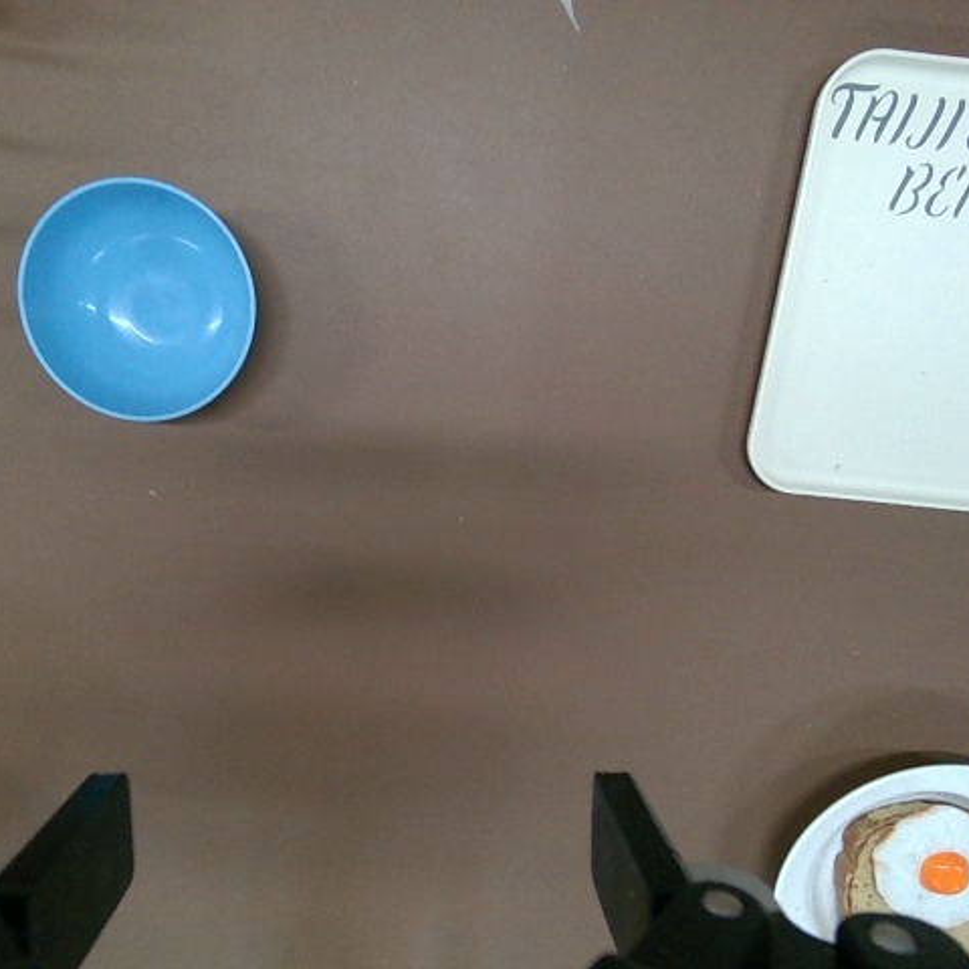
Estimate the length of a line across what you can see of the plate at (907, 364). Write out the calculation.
Actual size ≈ 27.0 cm
Edge pixels: (898, 504), (942, 58)
Size in pixels = √((942 - 898)² + (504 - 58)²) = 448 px
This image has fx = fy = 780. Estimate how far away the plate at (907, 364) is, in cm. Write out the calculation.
Distance = focal length × actual size / size in pixels = 780 × 27.0 / 448 = 47.0 cm
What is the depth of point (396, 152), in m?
0.469
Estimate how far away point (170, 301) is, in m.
0.480
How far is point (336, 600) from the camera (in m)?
0.537
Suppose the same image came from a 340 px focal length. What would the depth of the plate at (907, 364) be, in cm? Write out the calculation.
Distance = focal length × actual size / size in pixels = 340 × 27.0 / 448 = 20.5 cm
